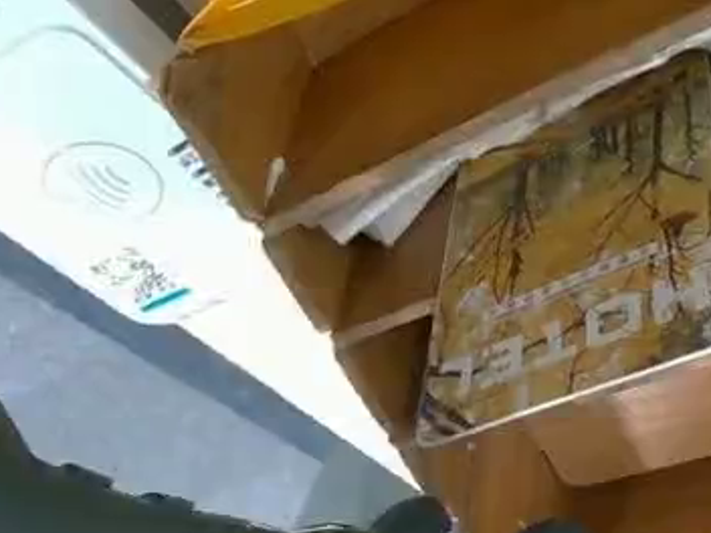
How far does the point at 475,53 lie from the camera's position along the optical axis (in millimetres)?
159

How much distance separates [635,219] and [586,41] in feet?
0.097

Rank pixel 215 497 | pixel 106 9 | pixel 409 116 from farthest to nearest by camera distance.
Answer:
pixel 215 497, pixel 106 9, pixel 409 116

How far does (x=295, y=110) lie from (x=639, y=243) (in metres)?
0.090

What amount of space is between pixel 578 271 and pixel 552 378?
1.9cm

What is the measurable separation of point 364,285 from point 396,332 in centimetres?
1.4

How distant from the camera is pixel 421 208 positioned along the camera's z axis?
0.181 meters

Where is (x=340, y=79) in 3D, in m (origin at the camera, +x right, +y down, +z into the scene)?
(-0.002, -0.038, 0.188)

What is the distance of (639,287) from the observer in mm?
120

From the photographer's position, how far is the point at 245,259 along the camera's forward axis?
260 millimetres

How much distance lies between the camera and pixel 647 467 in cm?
21.8

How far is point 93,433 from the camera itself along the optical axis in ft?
6.612

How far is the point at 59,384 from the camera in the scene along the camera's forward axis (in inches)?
73.87

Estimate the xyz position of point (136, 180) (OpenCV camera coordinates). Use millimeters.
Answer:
(-55, -21, 245)

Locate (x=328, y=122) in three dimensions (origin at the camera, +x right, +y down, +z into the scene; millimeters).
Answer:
(-4, -28, 180)

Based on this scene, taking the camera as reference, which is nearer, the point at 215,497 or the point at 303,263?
the point at 303,263

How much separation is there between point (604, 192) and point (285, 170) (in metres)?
0.067

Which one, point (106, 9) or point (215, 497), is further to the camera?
point (215, 497)

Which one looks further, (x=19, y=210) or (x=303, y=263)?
(x=19, y=210)

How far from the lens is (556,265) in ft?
0.444

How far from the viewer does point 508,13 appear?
16.0 centimetres

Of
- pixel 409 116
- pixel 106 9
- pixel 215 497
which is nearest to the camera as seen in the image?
pixel 409 116

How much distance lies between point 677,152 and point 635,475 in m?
0.117
